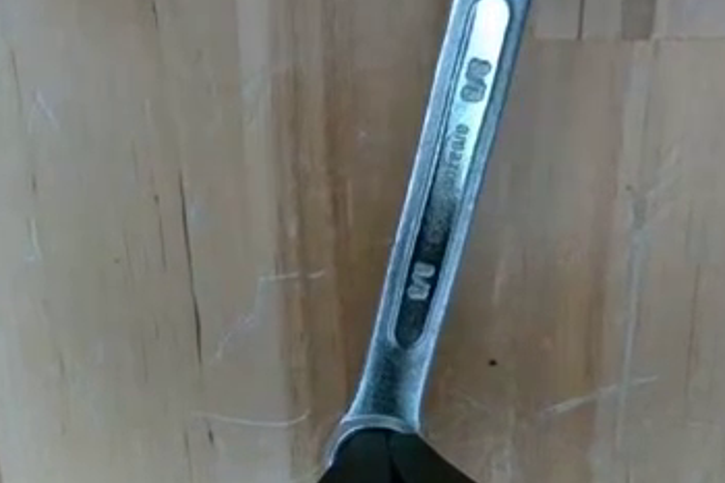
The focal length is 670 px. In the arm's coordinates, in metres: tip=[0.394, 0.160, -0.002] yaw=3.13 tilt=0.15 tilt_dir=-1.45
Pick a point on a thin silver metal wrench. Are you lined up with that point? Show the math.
Thin silver metal wrench: at (396, 341)
Spot straight below the gripper: (388, 454)
Gap right in the image: about 0.000 m
Gap up in the image: about 0.020 m
Image right, in the arm's axes = (cos(yaw), sin(yaw)) = (cos(3.13), sin(3.13)) = (-1.000, 0.012)
Image up, in the arm's axes = (-sin(yaw), cos(yaw)) = (-0.012, -1.000)
Move = gap right * image right + gap up * image up = 0.000 * (-1.000, 0.012) + 0.020 * (-0.012, -1.000) = (0.000, -0.020) m
New position = tip + move = (0.394, 0.160) + (0.000, -0.020) = (0.394, 0.140) m
Length of the move = sqrt(0.000^2 + (-0.020)^2) = 0.02000 m
Lined up (within 0.02 m)? 0.02000 >= 0.02, so no
